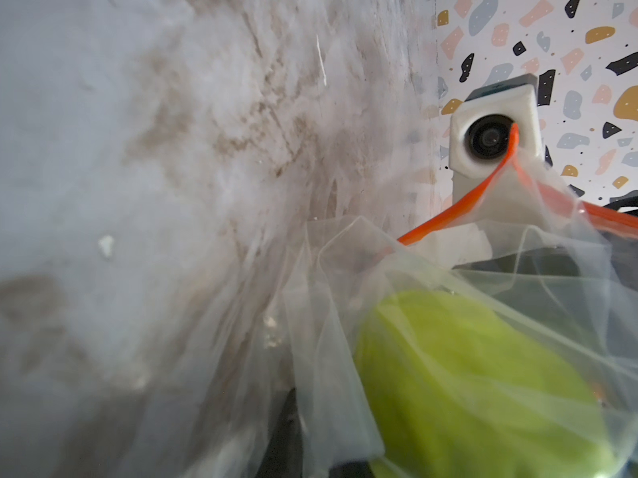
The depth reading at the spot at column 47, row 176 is 0.043 meters.
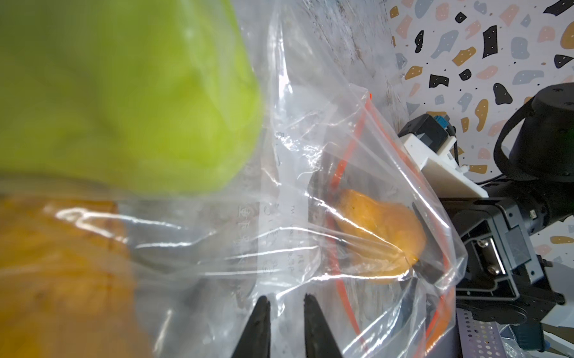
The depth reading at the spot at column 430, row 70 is 0.549 meters.
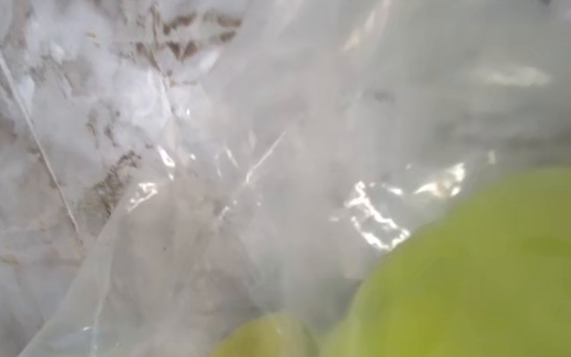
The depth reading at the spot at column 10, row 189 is 0.257 meters.
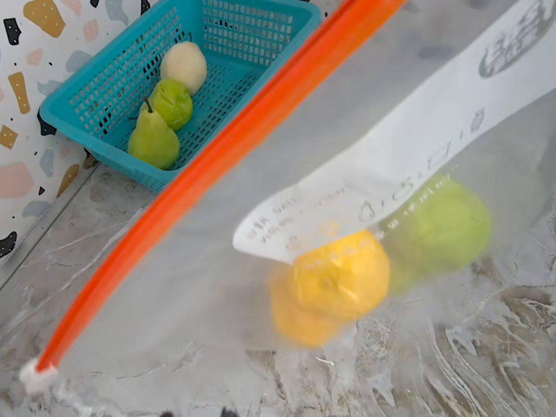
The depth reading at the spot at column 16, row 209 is 0.468 meters.
